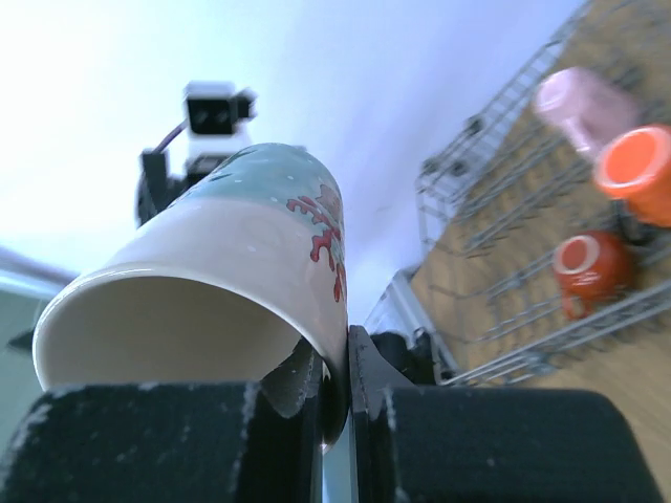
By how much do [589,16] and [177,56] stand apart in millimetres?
704

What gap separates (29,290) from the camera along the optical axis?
804 millimetres

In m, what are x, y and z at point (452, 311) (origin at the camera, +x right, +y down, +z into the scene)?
(0.207, 0.106, 0.755)

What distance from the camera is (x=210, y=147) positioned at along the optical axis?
14.78 inches

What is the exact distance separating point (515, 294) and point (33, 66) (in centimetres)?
83.5

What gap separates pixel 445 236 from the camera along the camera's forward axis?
2.804ft

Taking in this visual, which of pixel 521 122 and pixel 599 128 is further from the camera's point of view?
pixel 521 122

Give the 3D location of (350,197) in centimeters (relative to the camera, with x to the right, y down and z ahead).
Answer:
(2.2, -11.9, 86.7)

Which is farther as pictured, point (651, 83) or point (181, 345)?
point (651, 83)

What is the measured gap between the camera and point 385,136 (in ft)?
2.66

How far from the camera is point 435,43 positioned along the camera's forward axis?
737 millimetres

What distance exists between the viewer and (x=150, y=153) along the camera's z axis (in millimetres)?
342

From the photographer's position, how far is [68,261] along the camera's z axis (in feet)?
2.70

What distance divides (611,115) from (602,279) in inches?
8.71

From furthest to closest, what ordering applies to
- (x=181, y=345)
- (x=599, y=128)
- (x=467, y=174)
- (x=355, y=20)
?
(x=467, y=174) → (x=355, y=20) → (x=599, y=128) → (x=181, y=345)

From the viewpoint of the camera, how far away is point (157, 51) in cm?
66.0

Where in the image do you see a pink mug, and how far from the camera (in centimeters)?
(582, 103), 51.3 centimeters

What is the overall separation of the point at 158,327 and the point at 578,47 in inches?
32.12
